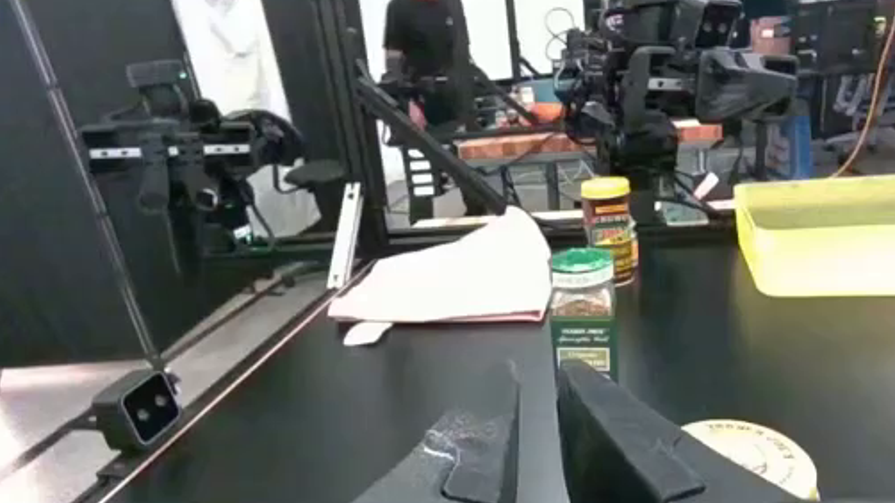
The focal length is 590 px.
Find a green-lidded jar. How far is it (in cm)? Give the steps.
Pixel: (585, 339)
Edge pixels: (550, 313), (614, 313)
Span in pixels = 614 - 550 = 64 px
True span ≈ 4.2 cm
Depth = focal length · true span / span in pixels = 590 · 4.2 / 64 = 38.7 cm
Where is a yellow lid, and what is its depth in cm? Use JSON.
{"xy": [608, 186], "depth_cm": 59.0}
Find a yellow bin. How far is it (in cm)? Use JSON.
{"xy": [842, 238], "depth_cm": 50.7}
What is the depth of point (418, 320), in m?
0.58
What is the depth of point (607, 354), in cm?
39.1
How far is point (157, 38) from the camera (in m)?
2.65
